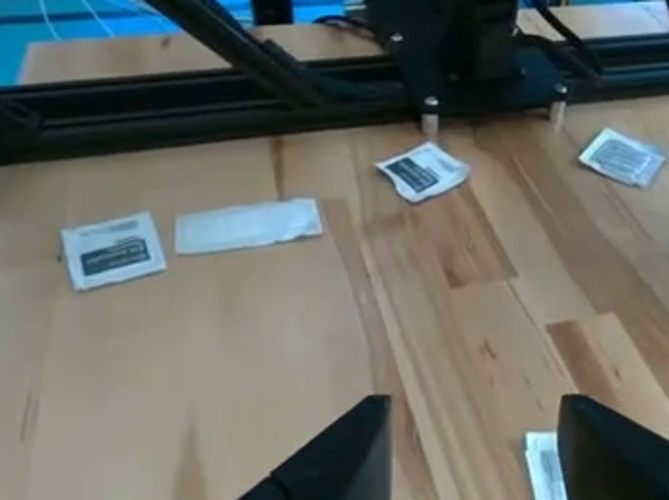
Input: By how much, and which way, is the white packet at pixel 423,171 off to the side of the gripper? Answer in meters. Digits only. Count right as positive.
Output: -0.012
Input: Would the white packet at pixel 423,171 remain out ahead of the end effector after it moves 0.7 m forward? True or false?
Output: False
